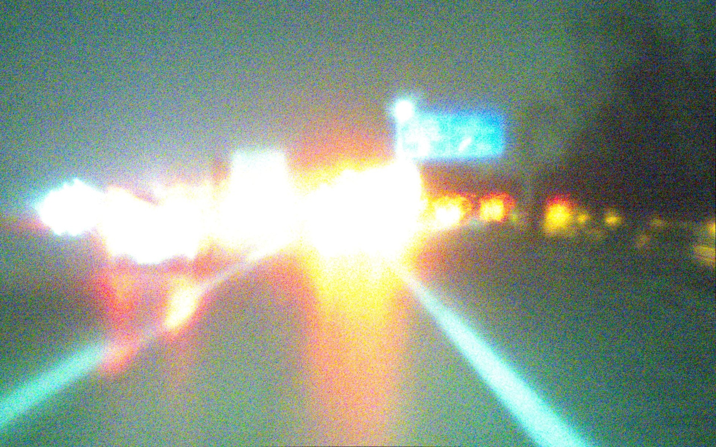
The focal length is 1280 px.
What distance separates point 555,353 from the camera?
13.2m

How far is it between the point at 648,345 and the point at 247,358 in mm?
4451

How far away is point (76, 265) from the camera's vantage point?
26.5m

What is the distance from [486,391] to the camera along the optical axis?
10343mm

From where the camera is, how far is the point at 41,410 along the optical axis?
9392mm

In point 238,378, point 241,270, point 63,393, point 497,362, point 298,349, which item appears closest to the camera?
point 63,393

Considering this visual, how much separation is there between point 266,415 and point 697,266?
17.6 meters

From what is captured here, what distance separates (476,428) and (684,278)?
16439mm

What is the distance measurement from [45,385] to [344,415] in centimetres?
284

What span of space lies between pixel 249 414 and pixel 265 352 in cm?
350

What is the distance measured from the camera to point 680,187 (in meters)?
44.7

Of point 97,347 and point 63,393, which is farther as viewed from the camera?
point 97,347

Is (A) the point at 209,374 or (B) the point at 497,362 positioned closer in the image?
(A) the point at 209,374

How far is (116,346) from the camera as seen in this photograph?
13.0m

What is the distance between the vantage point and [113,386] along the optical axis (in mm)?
10510

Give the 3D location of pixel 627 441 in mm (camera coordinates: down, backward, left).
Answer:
(1439, -8312, -1767)

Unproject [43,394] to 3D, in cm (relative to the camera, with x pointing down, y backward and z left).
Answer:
(139, -1015, 248)

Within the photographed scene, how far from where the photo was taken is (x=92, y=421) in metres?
8.72

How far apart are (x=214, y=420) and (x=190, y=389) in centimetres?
152

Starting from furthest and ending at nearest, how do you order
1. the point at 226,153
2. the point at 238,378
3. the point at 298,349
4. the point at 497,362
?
1. the point at 226,153
2. the point at 298,349
3. the point at 497,362
4. the point at 238,378

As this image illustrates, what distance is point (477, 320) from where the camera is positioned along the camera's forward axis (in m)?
16.1

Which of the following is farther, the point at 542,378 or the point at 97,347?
the point at 97,347

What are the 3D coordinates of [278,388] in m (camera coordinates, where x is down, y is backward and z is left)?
(1.37, -10.43, 0.63)
